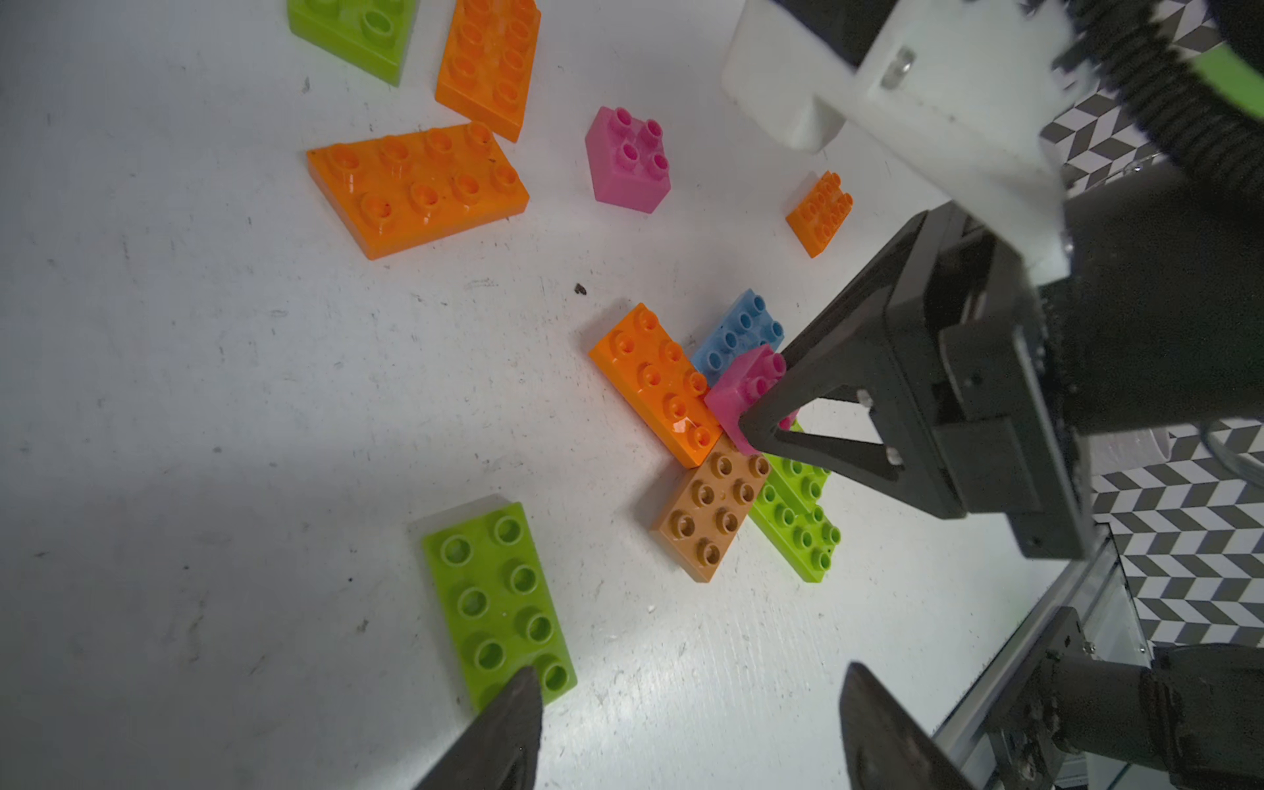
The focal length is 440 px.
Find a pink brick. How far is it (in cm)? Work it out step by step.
Pixel: (629, 166)
Endpoints: (590, 166), (664, 153)
Size in pixels = sqrt((664 - 590)**2 + (166 - 153)**2) = 75 px
Actual size ~ 3.6 cm
Distance from the camera = focal length * actual size / size in pixels = 440 * 3.6 / 75 = 21.1 cm
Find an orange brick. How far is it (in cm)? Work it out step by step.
Pixel: (415, 187)
Endpoints: (334, 207), (503, 154)
Size in pixels = sqrt((503 - 334)**2 + (207 - 154)**2) = 177 px
Actual size ~ 6.3 cm
Distance from the camera = focal length * actual size / size in pixels = 440 * 6.3 / 177 = 15.7 cm
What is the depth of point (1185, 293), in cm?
8.8
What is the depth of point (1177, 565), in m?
0.508
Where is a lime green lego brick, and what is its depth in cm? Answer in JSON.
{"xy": [480, 557], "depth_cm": 14.4}
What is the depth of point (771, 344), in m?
0.241
